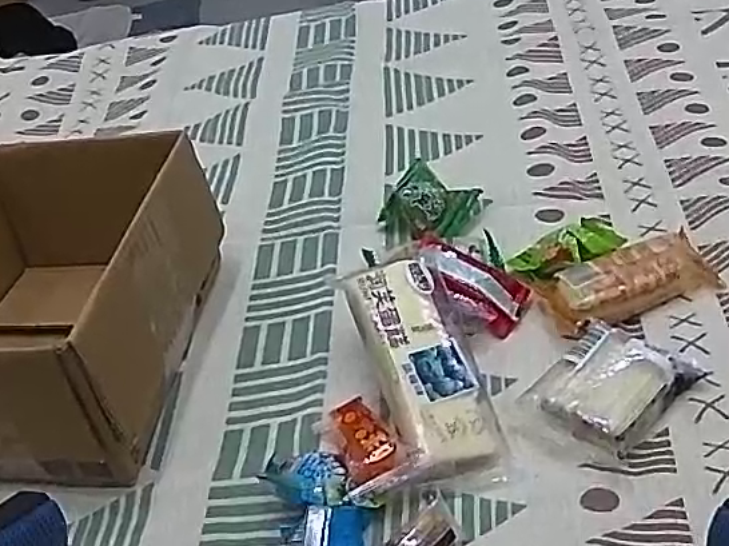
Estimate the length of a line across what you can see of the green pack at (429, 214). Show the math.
Real span ≈ 5.8 cm
Endpoints: (385, 192), (468, 235)
Apparent span = √((468 − 385)² + (235 − 192)²) = 93 px
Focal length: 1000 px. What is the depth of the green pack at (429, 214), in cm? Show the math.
Distance from the camera = focal length × real span / apparent span = 1000 × 5.8 / 93 = 62.4 cm
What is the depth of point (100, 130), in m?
0.834
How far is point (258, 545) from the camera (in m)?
0.456
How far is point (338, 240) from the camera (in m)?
0.640
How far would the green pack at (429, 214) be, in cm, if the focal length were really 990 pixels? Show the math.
Distance from the camera = focal length × real span / apparent span = 990 × 5.8 / 93 = 61.7 cm
